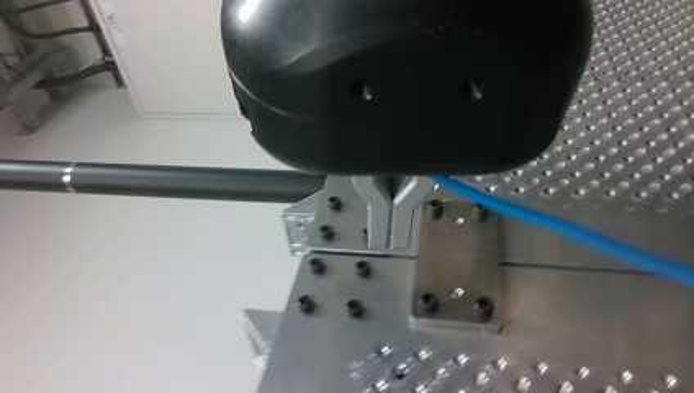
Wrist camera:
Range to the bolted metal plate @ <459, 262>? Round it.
around 31cm
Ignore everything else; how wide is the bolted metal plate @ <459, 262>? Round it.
around 5cm
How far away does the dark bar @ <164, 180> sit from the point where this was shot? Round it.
around 45cm
